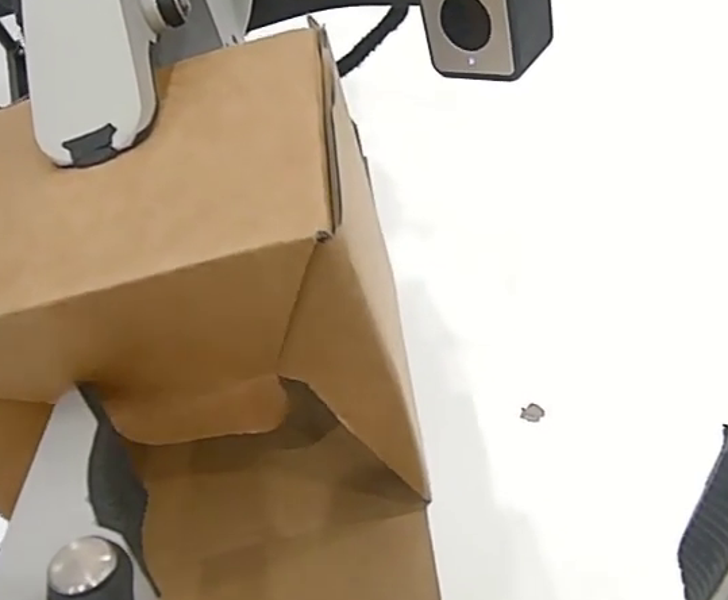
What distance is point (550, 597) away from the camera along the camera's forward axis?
13.08 inches

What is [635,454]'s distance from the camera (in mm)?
356

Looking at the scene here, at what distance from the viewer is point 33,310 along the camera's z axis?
106mm

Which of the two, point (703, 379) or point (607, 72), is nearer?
point (703, 379)

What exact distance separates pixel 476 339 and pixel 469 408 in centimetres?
4.3

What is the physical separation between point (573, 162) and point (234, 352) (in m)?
0.370

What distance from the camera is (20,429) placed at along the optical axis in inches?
5.24

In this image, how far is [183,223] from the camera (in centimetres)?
11.0

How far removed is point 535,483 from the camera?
1.171ft

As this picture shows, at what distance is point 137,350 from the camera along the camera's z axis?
0.118 metres

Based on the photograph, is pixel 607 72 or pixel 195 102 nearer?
pixel 195 102

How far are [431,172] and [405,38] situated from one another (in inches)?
4.78

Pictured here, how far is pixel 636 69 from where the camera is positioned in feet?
1.523

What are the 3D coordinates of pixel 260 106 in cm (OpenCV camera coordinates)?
(-2.1, -3.7, 13.2)

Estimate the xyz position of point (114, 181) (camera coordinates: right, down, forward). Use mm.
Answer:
(-45, -20, 124)

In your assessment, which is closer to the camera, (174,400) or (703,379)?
(174,400)

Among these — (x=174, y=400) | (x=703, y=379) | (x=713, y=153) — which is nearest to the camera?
(x=174, y=400)

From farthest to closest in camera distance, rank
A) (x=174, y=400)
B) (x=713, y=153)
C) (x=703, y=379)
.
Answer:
1. (x=713, y=153)
2. (x=703, y=379)
3. (x=174, y=400)

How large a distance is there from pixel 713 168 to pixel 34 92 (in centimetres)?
42.2

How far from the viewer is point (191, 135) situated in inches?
5.08

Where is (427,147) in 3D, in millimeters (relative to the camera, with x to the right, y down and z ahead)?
(41, -101, 454)

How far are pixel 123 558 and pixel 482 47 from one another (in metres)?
0.178

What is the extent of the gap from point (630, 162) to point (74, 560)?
42.8 centimetres
